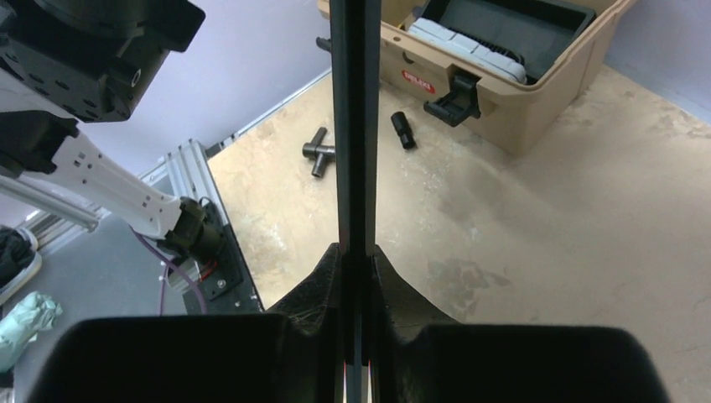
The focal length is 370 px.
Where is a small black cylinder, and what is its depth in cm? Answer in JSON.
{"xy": [398, 119], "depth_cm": 65.9}
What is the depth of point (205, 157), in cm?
82.2
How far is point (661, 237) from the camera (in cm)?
46.7
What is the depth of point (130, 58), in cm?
18.6
